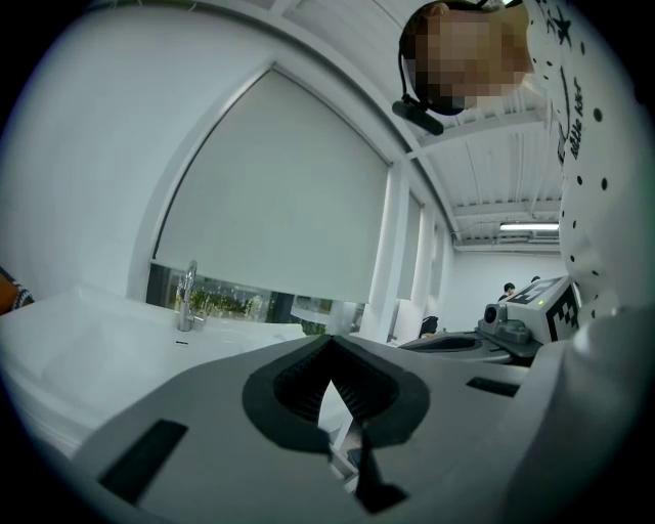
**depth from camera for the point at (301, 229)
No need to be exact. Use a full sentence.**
The point at (301, 229) has a depth from the camera of 92 cm.

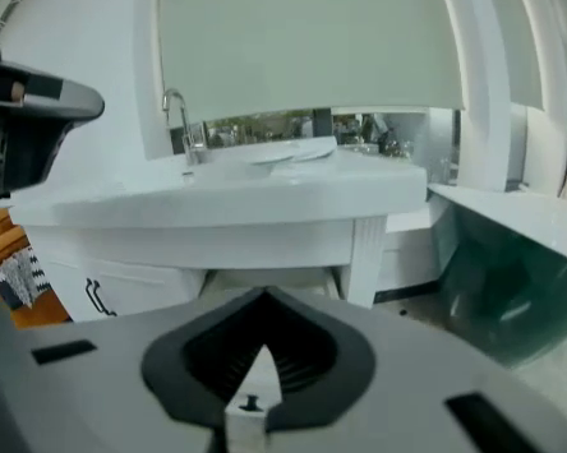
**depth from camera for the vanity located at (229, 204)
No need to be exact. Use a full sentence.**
The vanity located at (229, 204) has a depth from the camera of 22 cm.

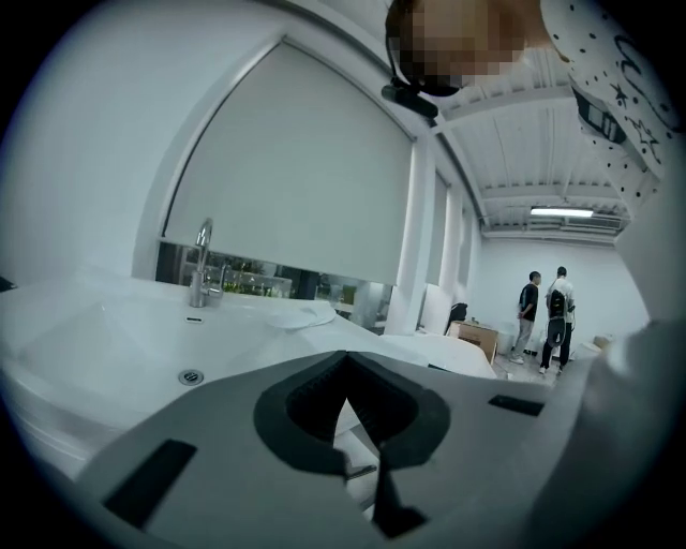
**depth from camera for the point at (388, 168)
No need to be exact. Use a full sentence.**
The point at (388, 168) has a depth from the camera of 119 cm.

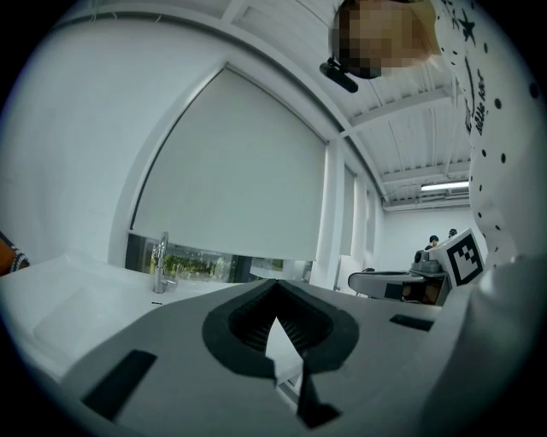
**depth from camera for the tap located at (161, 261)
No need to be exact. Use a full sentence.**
The tap located at (161, 261) has a depth from the camera of 38 cm.

